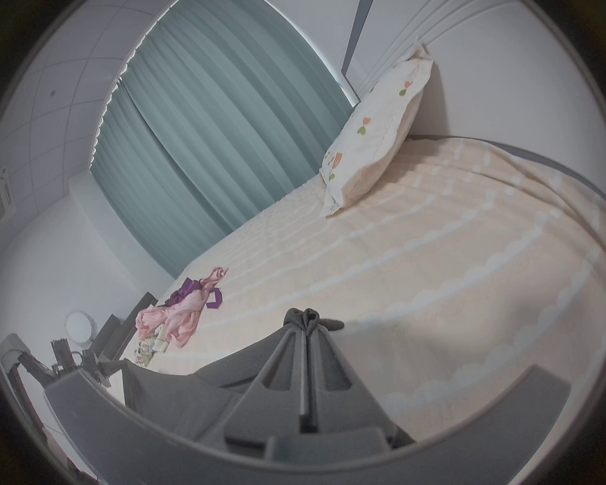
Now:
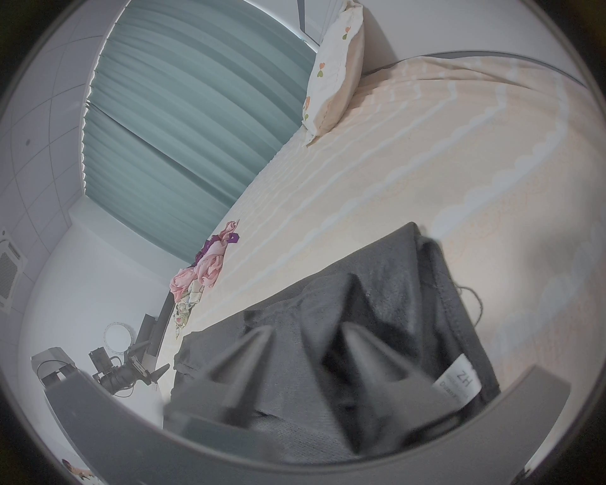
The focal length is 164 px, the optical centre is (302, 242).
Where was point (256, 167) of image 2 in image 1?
[261, 203]
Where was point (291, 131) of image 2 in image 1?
[305, 177]
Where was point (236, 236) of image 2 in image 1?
[218, 294]
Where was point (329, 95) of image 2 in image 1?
[367, 161]
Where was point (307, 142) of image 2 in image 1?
[327, 211]
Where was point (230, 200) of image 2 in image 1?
[227, 227]
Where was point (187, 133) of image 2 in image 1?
[202, 148]
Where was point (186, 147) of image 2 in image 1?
[196, 162]
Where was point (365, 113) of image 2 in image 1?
[409, 199]
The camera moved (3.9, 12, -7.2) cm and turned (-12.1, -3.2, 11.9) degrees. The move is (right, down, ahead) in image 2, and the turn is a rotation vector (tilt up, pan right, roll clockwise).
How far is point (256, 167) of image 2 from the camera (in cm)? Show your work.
Same point in image 1: (261, 203)
Lens distortion: small
With the camera's turn undone = (261, 203) rotated by (12.1, 3.2, -11.9) degrees = (257, 174)
Shift in y = 174 − 167 = 7 px, too small to triangulate
Depth ≈ 144.1 cm
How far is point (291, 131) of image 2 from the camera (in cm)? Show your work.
Same point in image 1: (305, 177)
Lens distortion: too large to triangulate
Depth ≈ 122.6 cm
